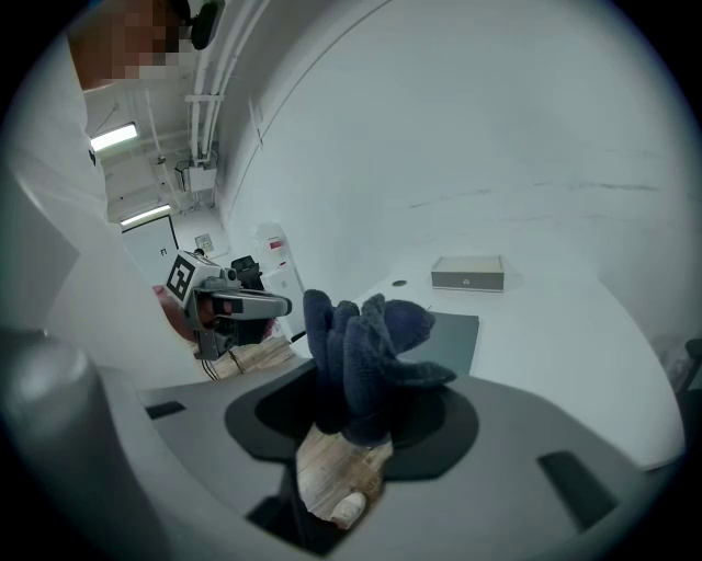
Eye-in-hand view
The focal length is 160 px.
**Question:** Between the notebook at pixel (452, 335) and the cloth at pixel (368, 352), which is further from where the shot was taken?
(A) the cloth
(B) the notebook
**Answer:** (B) the notebook

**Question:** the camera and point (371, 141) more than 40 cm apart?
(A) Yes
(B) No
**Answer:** (A) Yes

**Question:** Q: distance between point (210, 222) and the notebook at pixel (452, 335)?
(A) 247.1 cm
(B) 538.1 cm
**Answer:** (B) 538.1 cm

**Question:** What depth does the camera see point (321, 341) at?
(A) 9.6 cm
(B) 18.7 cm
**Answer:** (A) 9.6 cm

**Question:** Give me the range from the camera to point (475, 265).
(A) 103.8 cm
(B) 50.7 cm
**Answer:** (B) 50.7 cm

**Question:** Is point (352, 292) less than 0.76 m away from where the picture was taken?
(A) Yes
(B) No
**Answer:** (B) No

